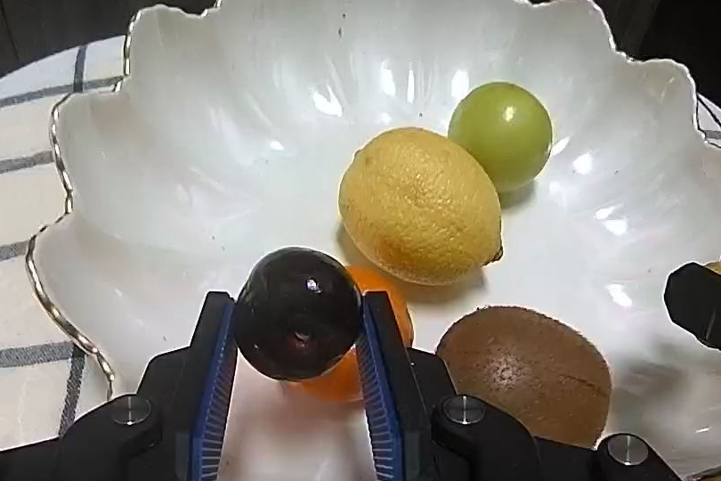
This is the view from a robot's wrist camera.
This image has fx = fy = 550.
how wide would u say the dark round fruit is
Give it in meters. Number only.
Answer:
0.027
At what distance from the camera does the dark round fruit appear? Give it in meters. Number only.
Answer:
0.109
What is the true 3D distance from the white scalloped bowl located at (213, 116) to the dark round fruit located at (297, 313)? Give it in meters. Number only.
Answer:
0.152
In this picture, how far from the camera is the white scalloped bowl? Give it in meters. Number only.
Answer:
0.246
